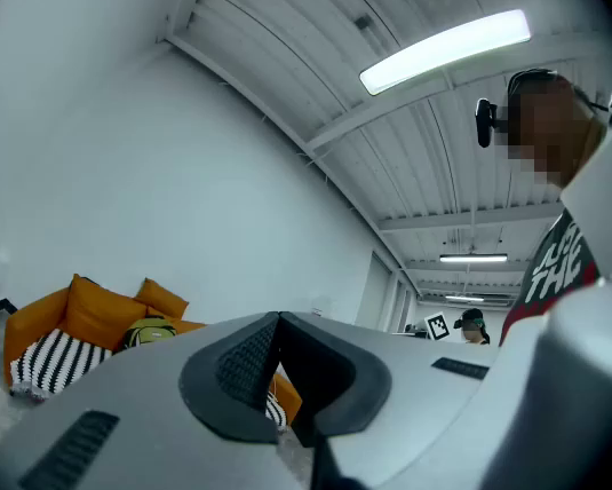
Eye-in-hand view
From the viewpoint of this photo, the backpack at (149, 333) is 2.0 ft away.
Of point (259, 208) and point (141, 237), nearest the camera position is point (141, 237).
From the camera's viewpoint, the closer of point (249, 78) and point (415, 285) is point (249, 78).
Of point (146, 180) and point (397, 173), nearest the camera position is point (146, 180).
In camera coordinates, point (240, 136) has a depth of 4.3 ft.
